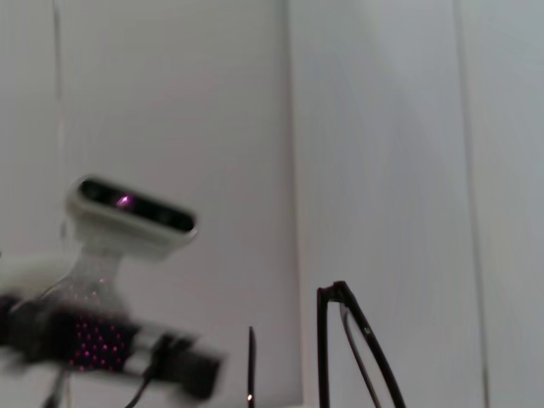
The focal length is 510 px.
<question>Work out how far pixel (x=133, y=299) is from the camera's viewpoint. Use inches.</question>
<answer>30.4in</answer>
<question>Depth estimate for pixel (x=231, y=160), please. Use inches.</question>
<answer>33.3in</answer>
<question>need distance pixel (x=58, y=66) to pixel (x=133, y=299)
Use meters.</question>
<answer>0.351m</answer>
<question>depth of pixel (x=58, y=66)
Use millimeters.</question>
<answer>729mm</answer>
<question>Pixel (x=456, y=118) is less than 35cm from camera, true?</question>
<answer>no</answer>
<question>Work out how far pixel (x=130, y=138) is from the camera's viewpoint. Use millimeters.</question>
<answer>777mm</answer>
